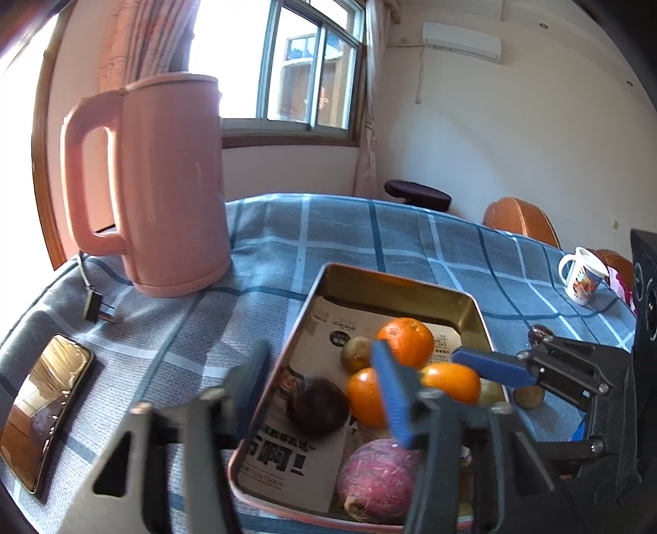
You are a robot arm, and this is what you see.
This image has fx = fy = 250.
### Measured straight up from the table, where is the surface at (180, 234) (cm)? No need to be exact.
6 cm

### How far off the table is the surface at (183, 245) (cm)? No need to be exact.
5 cm

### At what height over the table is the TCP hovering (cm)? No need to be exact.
5 cm

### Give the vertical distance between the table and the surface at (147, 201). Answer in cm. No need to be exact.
10 cm

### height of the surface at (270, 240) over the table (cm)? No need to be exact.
2 cm

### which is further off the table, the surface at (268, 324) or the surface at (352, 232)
The surface at (352, 232)

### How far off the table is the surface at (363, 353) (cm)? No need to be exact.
2 cm

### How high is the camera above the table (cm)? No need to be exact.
15 cm

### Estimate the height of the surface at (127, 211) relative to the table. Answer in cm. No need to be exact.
9 cm

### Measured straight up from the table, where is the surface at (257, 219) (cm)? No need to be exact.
4 cm

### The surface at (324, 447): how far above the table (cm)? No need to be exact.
0 cm

